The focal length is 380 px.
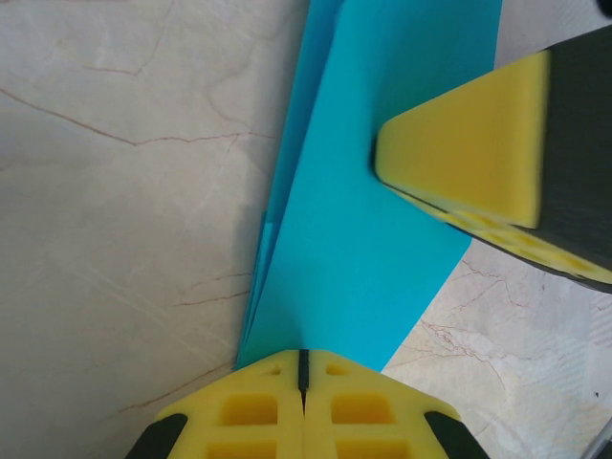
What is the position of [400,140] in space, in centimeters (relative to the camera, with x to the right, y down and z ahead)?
(2.4, -2.2, 9.2)

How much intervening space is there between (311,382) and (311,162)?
0.05 metres

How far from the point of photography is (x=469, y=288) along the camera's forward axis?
0.15 meters

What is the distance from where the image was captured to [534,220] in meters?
0.07

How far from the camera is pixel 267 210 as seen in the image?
85 mm

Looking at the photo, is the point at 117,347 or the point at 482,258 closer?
the point at 117,347

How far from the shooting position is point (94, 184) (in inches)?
2.48

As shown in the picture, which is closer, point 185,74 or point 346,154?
point 185,74

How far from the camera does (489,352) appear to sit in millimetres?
166

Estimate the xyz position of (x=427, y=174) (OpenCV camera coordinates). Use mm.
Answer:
(29, -13, 85)

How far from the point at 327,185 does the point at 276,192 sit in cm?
1.5

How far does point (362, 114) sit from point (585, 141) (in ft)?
0.16

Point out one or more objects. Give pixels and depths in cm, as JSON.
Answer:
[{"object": "table", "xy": [124, 191], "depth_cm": 6.6}]

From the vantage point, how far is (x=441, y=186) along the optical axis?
0.272 ft

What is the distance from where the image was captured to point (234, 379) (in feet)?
0.25

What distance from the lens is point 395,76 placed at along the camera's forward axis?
0.343 ft

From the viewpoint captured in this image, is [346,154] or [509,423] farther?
[509,423]
